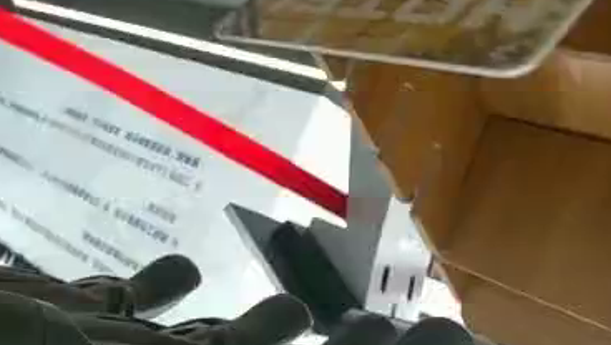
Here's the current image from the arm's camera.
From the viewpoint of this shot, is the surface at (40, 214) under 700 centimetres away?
yes
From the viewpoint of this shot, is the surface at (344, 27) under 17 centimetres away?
yes
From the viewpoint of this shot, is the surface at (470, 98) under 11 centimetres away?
no
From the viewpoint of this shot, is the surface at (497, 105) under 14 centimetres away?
no
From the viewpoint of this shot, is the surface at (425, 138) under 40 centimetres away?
yes
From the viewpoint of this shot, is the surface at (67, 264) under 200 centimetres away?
no
